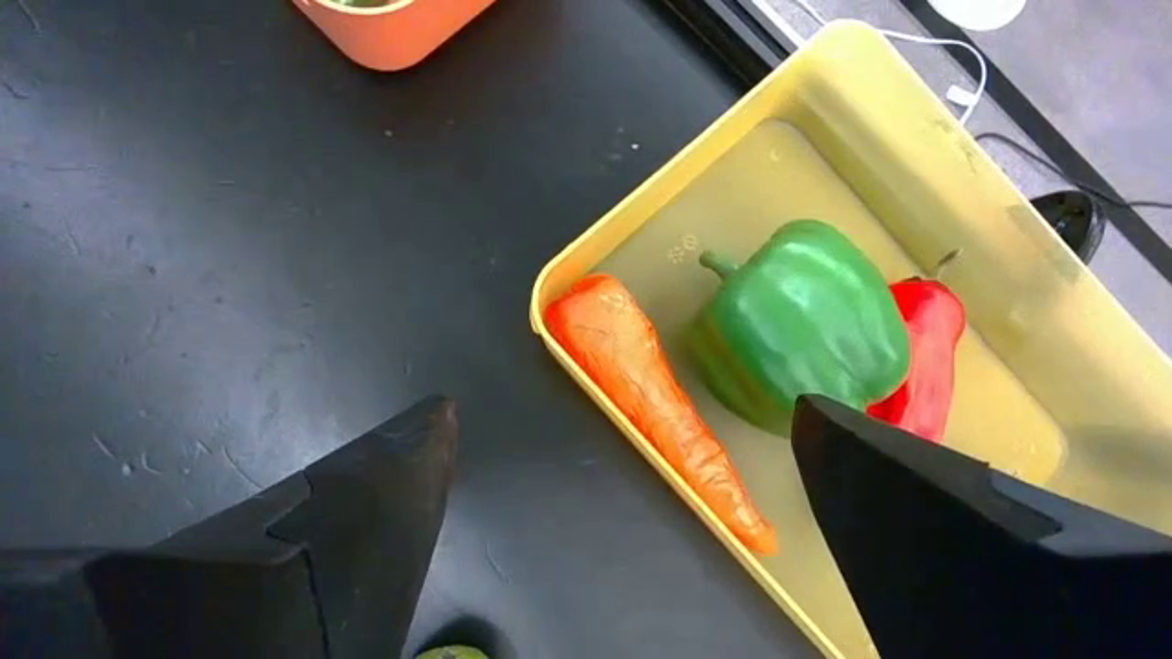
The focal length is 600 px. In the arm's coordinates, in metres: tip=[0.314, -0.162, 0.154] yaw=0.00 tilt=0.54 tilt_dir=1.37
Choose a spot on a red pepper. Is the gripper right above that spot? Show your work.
Red pepper: at (927, 346)
Where the gripper would land: (563, 426)
Offset right in the picture ~ 0.157 m
Offset up in the picture ~ 0.035 m
Picture right, in the arm's axes = (cos(yaw), sin(yaw)) = (cos(0.00), sin(0.00)) = (1.000, 0.000)
Picture up, in the arm's axes = (-sin(yaw), cos(yaw)) = (0.000, 1.000)
Move = offset right * picture right + offset up * picture up = 0.157 * (1.000, 0.000) + 0.035 * (0.000, 1.000) = (0.157, 0.035) m
Goal = tip + move = (0.314, -0.162) + (0.157, 0.035) = (0.471, -0.127) m
Distance to move = sqrt(0.157**2 + 0.035**2) = 0.161 m
Lined up (within 0.02 m)? 0.161 >= 0.02, so no
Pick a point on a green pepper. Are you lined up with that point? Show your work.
Green pepper: at (801, 339)
Where the gripper would land: (563, 426)
Offset right in the picture ~ 0.080 m
Offset up in the picture ~ 0.032 m
Picture right, in the arm's axes = (cos(yaw), sin(yaw)) = (cos(0.00), sin(0.00)) = (1.000, 0.000)
Picture up, in the arm's axes = (-sin(yaw), cos(yaw)) = (0.000, 1.000)
Move = offset right * picture right + offset up * picture up = 0.080 * (1.000, 0.000) + 0.032 * (0.000, 1.000) = (0.080, 0.032) m
Goal = tip + move = (0.314, -0.162) + (0.080, 0.032) = (0.394, -0.130) m
Distance to move = sqrt(0.080**2 + 0.032**2) = 0.086 m
Lined up (within 0.02 m)? 0.086 >= 0.02, so no
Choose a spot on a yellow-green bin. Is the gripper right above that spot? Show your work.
Yellow-green bin: at (1026, 420)
Where the gripper would land: (563, 426)
Offset right in the picture ~ 0.236 m
Offset up in the picture ~ 0.004 m
Picture right, in the arm's axes = (cos(yaw), sin(yaw)) = (cos(0.00), sin(0.00)) = (1.000, 0.000)
Picture up, in the arm's axes = (-sin(yaw), cos(yaw)) = (0.000, 1.000)
Move = offset right * picture right + offset up * picture up = 0.236 * (1.000, 0.000) + 0.004 * (0.000, 1.000) = (0.236, 0.004) m
Goal = tip + move = (0.314, -0.162) + (0.236, 0.004) = (0.550, -0.158) m
Distance to move = sqrt(0.236**2 + 0.004**2) = 0.236 m
Lined up (within 0.02 m)? 0.236 >= 0.02, so no
